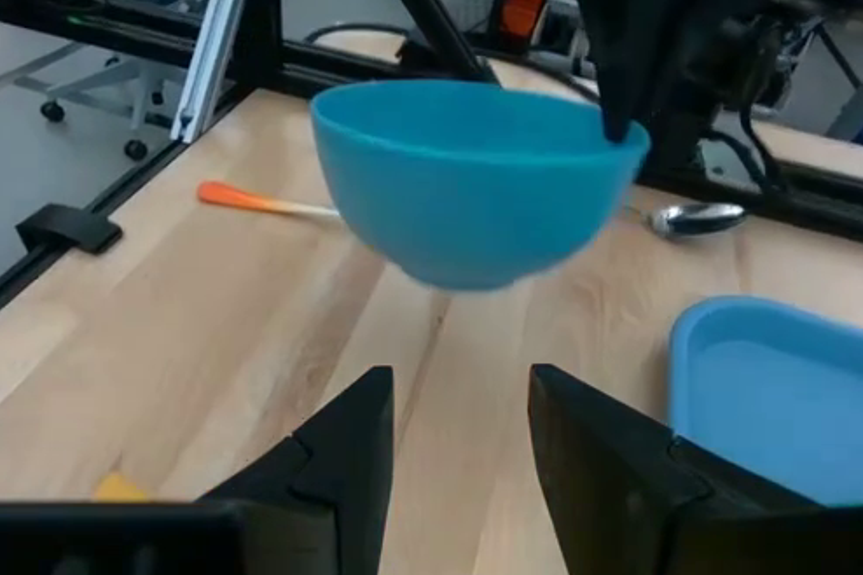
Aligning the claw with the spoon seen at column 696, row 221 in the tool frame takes 20.2 centimetres right and 4.2 centimetres down.
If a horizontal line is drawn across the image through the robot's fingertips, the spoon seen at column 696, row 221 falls above it.
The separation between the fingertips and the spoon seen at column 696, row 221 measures 37.1 centimetres.
